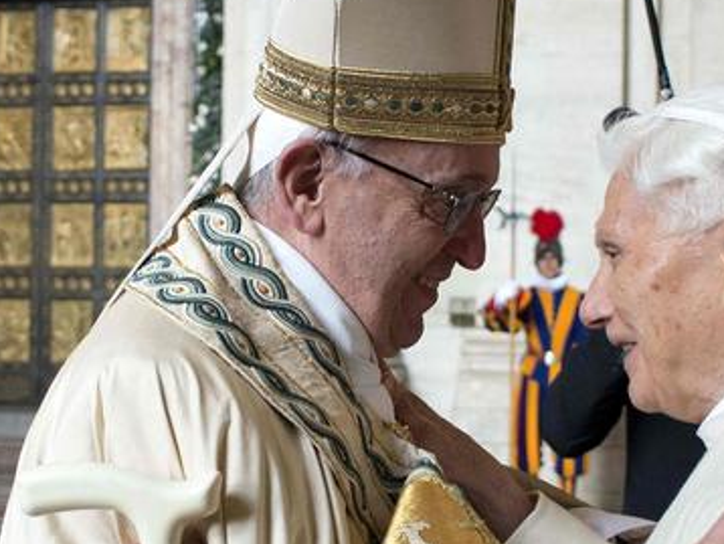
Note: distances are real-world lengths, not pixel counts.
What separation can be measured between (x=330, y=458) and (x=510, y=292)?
17.5 feet

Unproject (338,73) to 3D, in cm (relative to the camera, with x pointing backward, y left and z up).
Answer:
(-178, 3, 26)

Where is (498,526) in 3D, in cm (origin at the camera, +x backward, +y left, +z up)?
(-207, -21, -39)

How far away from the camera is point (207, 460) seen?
1527mm

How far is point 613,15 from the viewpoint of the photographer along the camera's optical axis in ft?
27.5

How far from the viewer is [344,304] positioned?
71.7 inches

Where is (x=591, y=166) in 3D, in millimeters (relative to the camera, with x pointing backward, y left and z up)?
(-8255, -1400, 641)

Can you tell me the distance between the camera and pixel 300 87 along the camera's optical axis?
1.82m

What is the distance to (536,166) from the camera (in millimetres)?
8308

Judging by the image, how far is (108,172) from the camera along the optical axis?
10.2 meters

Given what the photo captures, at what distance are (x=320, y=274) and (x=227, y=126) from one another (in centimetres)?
746

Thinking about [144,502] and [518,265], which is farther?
[518,265]

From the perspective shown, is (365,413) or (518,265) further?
(518,265)

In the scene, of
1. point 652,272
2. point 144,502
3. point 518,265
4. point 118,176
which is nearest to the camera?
point 144,502

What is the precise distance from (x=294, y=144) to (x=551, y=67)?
6.78m

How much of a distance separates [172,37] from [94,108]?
89cm

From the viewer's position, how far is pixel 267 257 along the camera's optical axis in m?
1.78

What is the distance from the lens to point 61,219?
407 inches

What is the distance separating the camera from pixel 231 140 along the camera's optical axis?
1.93 m

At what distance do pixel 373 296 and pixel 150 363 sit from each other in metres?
0.38

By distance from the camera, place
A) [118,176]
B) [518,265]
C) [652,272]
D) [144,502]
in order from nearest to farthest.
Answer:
[144,502], [652,272], [518,265], [118,176]

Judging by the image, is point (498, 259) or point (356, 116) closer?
point (356, 116)

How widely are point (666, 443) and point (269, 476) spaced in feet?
7.35
